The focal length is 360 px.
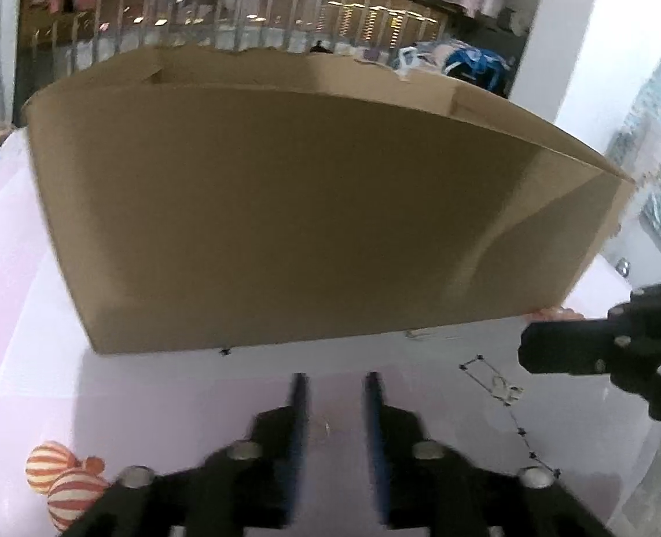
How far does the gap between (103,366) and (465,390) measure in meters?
0.171

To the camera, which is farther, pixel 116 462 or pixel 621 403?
pixel 621 403

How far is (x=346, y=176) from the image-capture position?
111 millimetres

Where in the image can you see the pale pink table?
(17,369)

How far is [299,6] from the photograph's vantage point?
1.740m

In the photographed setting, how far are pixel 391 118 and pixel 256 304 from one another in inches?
3.41

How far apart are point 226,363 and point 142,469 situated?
0.085 meters

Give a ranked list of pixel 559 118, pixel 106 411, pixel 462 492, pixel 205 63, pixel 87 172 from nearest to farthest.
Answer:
pixel 462 492 < pixel 87 172 < pixel 106 411 < pixel 205 63 < pixel 559 118

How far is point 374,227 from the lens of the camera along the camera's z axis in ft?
0.423

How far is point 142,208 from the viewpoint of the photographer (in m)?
0.099

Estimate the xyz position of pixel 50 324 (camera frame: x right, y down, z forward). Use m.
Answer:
(-0.142, 0.025, 0.138)

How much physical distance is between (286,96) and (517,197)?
10.4cm

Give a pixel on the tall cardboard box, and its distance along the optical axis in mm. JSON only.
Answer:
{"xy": [312, 206], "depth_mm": 116}

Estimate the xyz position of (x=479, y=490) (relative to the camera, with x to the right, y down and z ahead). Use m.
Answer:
(0.031, 0.046, 0.059)

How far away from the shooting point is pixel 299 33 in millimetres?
1877

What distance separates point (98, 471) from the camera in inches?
3.72

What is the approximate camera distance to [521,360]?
137 millimetres

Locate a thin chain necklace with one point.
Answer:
(507, 392)

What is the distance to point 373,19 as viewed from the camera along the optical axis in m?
1.899
